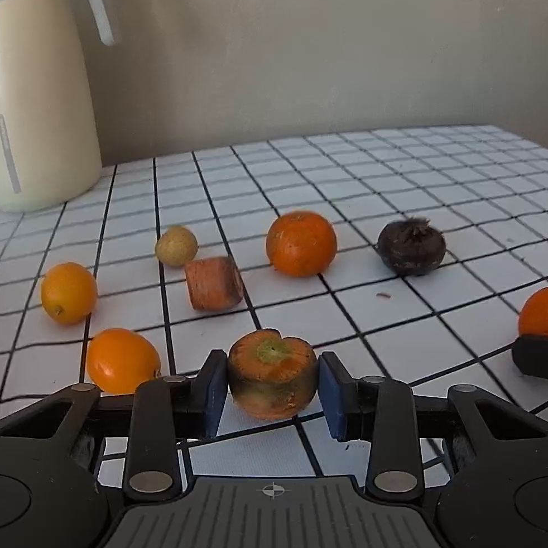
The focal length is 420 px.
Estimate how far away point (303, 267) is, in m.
0.245
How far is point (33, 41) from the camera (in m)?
0.303
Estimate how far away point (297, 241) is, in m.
0.241
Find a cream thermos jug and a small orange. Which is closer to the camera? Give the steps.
Cream thermos jug: pixel (27, 78), depth ~ 31.3 cm
Small orange: pixel (300, 246), depth ~ 24.1 cm
Depths: 24.1 < 31.3
Answer: small orange
